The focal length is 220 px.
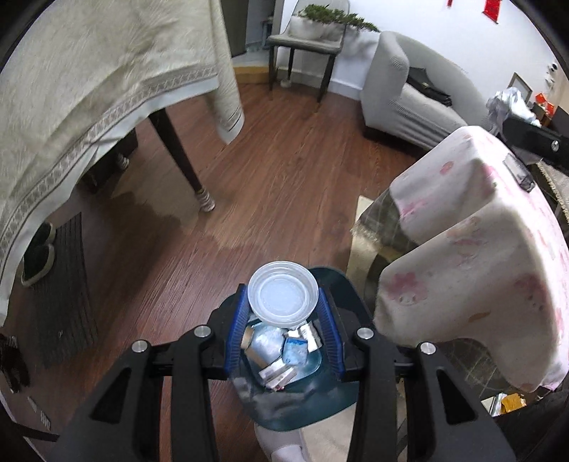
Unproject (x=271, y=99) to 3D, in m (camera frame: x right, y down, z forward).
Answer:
(-0.072, -0.854, 1.178)

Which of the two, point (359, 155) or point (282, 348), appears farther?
point (359, 155)

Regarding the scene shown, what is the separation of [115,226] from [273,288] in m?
0.79

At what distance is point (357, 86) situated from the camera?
1279 mm

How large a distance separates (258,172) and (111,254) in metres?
0.63

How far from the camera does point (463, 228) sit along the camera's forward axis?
17.9 cm

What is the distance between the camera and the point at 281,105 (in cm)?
113.8

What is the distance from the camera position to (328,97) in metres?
1.30

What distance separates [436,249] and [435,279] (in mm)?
37

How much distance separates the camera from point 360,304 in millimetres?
314

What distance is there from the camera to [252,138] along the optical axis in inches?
36.72

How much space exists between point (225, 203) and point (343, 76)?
4.433ft

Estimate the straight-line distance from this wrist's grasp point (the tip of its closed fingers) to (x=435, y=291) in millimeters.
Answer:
203

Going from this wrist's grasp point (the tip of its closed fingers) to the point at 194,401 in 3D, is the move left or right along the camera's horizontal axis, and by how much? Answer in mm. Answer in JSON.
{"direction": "left", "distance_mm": 24}

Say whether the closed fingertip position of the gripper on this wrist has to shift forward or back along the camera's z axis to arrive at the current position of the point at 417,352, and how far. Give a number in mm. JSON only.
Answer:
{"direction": "back", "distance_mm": 69}

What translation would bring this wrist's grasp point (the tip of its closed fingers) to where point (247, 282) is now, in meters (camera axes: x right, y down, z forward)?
(-0.099, 0.097, 0.467)

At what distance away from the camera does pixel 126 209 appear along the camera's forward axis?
0.67m

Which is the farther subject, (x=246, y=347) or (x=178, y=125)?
(x=178, y=125)

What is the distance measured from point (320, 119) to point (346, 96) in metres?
0.55

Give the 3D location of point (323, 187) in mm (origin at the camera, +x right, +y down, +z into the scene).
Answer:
(155, -186, 814)

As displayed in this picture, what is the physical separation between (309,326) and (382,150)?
964mm

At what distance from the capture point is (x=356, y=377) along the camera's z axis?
62mm

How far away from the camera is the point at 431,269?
0.22 metres

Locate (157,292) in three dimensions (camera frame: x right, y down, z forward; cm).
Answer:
(-36.2, 16.4, 54.2)

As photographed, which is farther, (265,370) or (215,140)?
(215,140)

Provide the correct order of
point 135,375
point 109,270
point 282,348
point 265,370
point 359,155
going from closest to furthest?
1. point 135,375
2. point 265,370
3. point 282,348
4. point 109,270
5. point 359,155

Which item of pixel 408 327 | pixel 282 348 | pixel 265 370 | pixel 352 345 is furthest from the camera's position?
pixel 282 348
